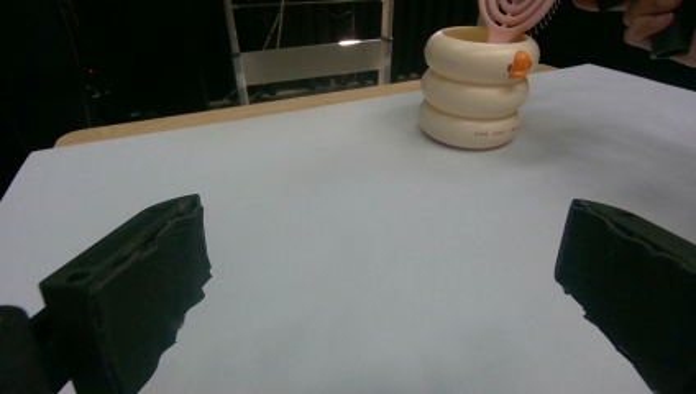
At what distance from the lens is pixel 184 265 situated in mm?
77

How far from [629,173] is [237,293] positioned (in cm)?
34.4

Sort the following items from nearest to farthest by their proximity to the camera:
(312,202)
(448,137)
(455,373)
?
(455,373) → (312,202) → (448,137)

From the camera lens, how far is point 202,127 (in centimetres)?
40.0

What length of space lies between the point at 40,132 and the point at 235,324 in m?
1.245

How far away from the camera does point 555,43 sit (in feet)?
3.433

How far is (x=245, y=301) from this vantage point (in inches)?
8.00

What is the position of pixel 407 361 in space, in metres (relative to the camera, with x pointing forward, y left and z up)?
(0.173, -0.029, -0.080)

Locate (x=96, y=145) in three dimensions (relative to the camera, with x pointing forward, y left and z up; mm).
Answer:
(364, 259, 54)

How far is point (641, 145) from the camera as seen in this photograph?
362mm

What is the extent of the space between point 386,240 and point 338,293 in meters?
0.055

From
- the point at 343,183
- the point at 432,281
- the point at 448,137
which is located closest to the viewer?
the point at 432,281

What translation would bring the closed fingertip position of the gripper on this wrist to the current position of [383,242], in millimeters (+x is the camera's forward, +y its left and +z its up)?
(130, -14, -23)

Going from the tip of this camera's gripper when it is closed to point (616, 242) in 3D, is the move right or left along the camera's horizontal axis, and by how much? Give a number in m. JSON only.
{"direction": "right", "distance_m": 0.045}

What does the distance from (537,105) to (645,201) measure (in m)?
0.205

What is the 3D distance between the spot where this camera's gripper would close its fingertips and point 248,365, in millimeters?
111

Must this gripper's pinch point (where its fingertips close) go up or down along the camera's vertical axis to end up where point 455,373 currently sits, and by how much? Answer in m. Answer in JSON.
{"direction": "down", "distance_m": 0.076}

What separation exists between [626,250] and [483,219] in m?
0.199

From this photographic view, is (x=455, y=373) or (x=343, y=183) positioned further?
(x=343, y=183)

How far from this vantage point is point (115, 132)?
432 mm

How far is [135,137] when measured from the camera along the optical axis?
0.379m

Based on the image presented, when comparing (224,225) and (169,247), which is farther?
(224,225)

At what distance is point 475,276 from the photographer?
21.8cm

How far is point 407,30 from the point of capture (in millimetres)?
2038

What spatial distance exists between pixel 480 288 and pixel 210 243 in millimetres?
176

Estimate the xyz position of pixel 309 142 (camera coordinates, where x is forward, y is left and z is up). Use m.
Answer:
(0.368, 0.040, 0.057)

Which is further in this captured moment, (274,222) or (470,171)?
(470,171)
